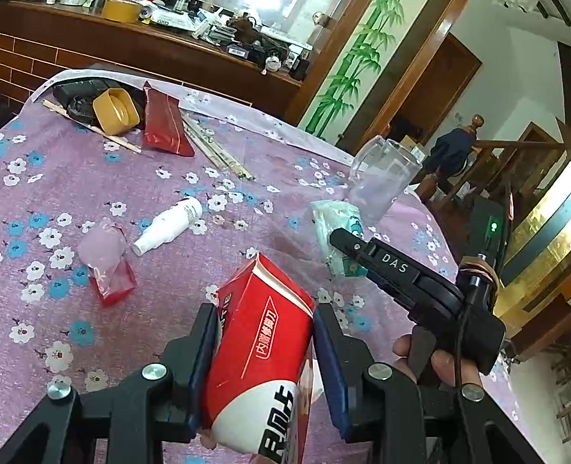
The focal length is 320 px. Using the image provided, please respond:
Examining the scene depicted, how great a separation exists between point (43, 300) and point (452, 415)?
277 millimetres

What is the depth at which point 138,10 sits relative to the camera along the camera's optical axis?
1.991 ft

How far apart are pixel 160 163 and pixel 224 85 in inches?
18.25

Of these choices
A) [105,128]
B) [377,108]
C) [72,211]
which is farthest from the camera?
[377,108]

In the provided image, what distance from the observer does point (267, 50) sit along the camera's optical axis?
740 mm

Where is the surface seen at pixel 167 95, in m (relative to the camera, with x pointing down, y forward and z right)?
(-0.242, 0.498, -0.205)

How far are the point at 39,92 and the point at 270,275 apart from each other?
51.7cm

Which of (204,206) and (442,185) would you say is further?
(442,185)

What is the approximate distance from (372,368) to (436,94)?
5.193 metres

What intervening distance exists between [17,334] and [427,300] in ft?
0.977

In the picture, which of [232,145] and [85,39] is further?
[85,39]

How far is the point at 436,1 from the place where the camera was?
717 millimetres

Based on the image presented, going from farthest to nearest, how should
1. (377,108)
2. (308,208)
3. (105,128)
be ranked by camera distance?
(377,108), (308,208), (105,128)

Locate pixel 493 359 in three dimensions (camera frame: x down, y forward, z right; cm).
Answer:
(8.0, 15.8, 13.3)

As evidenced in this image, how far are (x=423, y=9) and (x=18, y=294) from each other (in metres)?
1.177

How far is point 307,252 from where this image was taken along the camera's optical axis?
1.408 ft

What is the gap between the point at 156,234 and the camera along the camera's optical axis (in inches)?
11.54

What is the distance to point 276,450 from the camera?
0.076 meters

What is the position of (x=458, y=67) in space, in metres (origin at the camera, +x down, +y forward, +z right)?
(-2.507, 3.930, 2.718)

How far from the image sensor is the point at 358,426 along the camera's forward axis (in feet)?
0.214

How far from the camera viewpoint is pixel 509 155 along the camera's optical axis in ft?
8.742

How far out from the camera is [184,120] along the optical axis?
51.8cm

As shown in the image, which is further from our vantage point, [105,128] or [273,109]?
[273,109]
